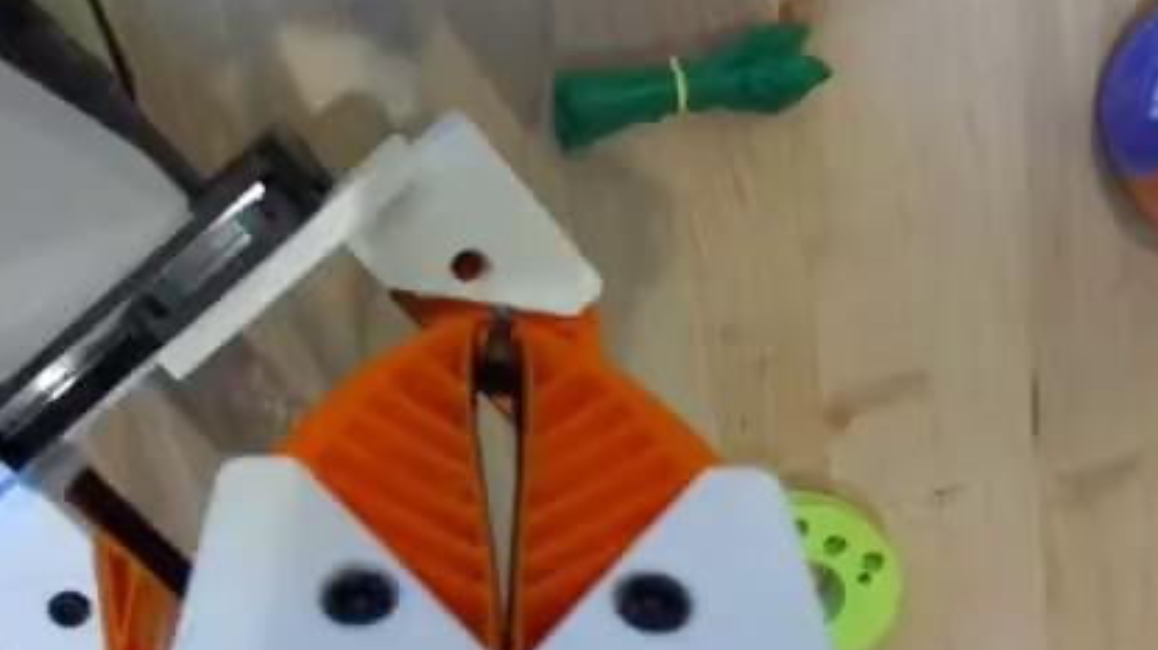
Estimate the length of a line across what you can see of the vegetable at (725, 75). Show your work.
True size ≈ 9.3 cm
Endpoints: (557, 107), (817, 58)
Apparent size = √((817 − 557)² + (107 − 58)²) = 265 px
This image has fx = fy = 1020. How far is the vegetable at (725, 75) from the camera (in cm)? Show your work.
Distance = focal length × true size / apparent size = 1020 × 9.3 / 265 = 35.8 cm
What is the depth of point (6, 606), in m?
0.241
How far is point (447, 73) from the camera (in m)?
0.386
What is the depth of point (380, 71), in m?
0.385
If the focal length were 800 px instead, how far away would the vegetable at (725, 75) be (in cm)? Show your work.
Distance = focal length × true size / apparent size = 800 × 9.3 / 265 = 28.1 cm
